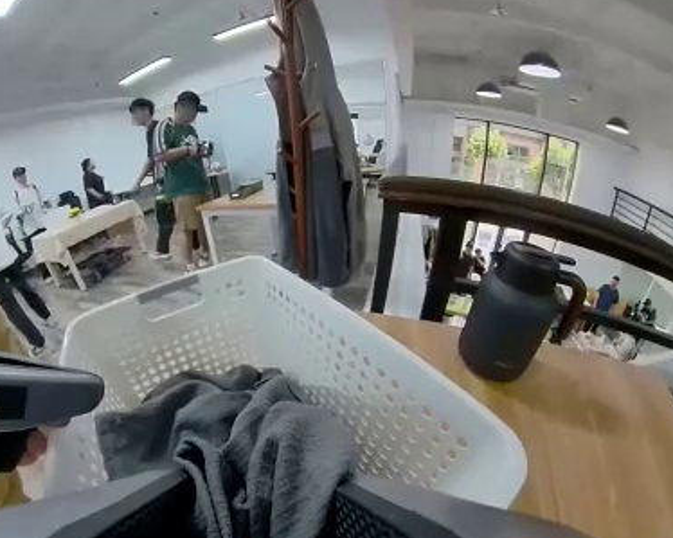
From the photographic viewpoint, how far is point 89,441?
11.9 cm

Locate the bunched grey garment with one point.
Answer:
(260, 468)

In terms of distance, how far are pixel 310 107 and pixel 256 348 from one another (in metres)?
0.786

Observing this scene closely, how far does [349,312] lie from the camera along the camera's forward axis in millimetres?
235

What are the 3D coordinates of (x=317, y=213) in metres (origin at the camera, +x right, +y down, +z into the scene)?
(-0.061, -0.193, 0.969)

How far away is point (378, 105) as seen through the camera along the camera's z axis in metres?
5.097

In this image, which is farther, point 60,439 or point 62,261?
point 62,261

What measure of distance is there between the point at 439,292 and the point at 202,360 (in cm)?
58.3

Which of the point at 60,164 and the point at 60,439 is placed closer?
the point at 60,439

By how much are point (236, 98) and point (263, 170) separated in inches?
54.87

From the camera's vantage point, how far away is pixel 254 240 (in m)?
3.356

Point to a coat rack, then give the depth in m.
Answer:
(305,125), 0.852 m

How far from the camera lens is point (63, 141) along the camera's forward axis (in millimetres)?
3015

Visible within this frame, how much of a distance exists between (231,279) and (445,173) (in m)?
6.398

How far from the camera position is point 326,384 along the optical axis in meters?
0.266

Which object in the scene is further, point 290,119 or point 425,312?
point 290,119

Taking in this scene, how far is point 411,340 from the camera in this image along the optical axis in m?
0.536

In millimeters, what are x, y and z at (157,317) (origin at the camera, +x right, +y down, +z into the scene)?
(-209, 50, 271)

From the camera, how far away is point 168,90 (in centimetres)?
420.2
